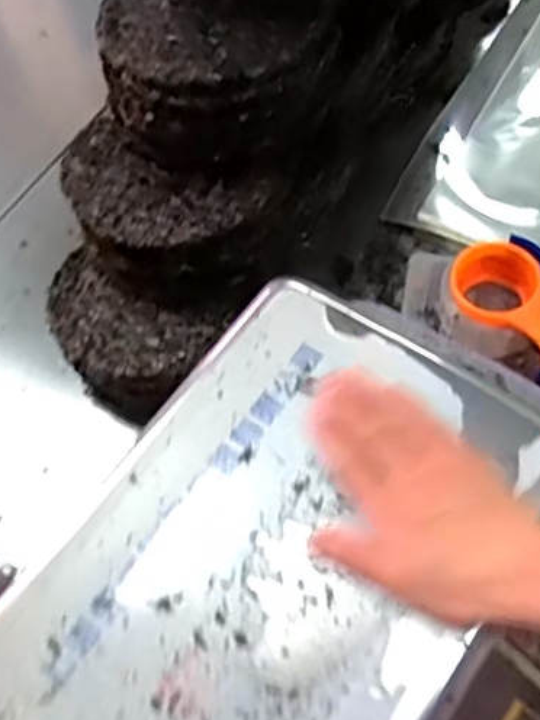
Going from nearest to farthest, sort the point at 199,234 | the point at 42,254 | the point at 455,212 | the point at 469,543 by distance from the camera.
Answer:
the point at 469,543, the point at 199,234, the point at 455,212, the point at 42,254

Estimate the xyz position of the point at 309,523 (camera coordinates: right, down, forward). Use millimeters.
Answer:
(24, 95, 474)

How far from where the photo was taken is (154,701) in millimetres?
436

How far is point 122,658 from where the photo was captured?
0.449m

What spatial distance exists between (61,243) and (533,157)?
21.00 inches

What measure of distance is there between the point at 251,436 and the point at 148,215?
1.003 feet

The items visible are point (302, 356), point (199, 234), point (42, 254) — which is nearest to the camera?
point (302, 356)

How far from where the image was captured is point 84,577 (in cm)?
47.2

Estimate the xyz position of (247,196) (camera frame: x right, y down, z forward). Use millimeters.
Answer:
(-17, -139, 726)

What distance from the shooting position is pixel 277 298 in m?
0.559

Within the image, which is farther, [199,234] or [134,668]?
[199,234]

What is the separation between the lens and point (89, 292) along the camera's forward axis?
0.827 metres

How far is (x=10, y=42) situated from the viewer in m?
1.125

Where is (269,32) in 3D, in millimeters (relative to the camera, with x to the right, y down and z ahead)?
(2, -275, 717)

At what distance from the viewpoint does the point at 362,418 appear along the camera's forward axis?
49.0cm

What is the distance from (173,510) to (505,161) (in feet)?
1.985

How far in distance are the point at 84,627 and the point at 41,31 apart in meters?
0.891

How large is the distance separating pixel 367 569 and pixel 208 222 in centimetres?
38.1

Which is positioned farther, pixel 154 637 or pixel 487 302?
pixel 487 302

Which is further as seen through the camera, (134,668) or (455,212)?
(455,212)

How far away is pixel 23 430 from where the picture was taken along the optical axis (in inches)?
33.83

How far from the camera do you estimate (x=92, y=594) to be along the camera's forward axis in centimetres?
46.6

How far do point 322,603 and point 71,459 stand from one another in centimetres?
44.2
